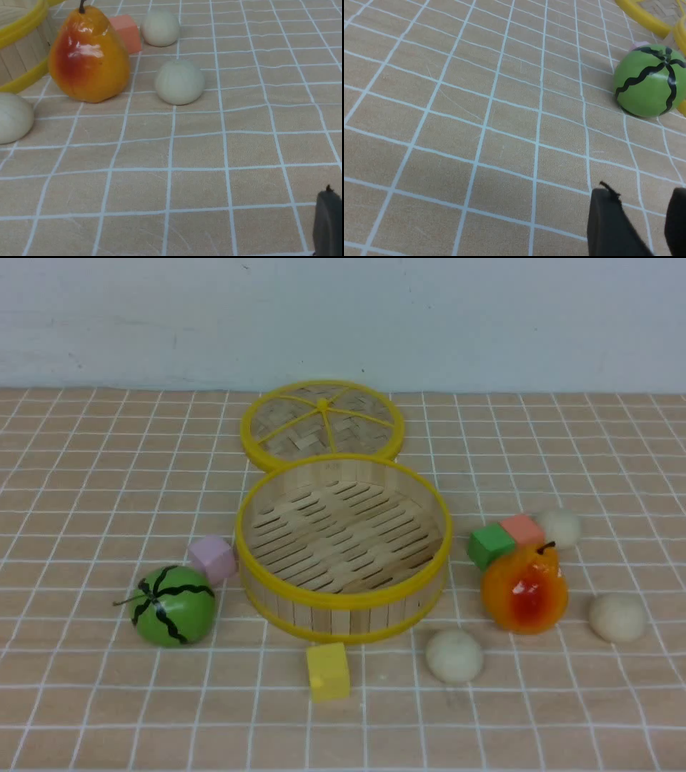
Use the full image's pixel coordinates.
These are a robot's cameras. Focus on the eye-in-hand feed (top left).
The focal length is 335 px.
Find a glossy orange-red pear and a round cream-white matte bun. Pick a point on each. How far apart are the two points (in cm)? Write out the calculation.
Glossy orange-red pear: at (88, 56), depth ≈ 31.8 cm
Round cream-white matte bun: at (179, 82), depth ≈ 33.5 cm
Offset across the image ≈ 8.7 cm
Depth offset = 33.5 − 31.8 = 1.7 cm
Straight-line distance = √(offset across the image² + depth offset²) = √(8.7² + 1.7²) = 8.9 cm
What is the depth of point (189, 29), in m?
0.490
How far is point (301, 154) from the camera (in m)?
0.295
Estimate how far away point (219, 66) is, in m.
0.409
